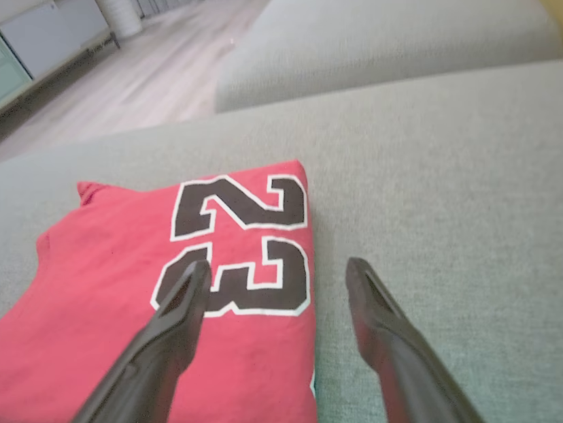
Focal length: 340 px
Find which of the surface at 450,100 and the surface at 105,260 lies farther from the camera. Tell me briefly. Farther: the surface at 450,100
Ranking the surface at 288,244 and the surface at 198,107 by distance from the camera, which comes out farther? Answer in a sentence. The surface at 198,107 is deeper.
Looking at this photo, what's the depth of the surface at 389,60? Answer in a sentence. Its depth is about 51.3 cm.
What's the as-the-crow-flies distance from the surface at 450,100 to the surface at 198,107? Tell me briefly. Approximately 132.9 cm.
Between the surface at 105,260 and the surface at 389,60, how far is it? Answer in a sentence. I get 48.1 cm.
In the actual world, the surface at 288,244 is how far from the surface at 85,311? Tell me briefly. Roughly 11.8 cm.
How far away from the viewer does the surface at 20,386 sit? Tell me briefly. Maybe 15.6 cm.
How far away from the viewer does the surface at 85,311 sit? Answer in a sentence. It's roughly 17.6 cm from the lens.
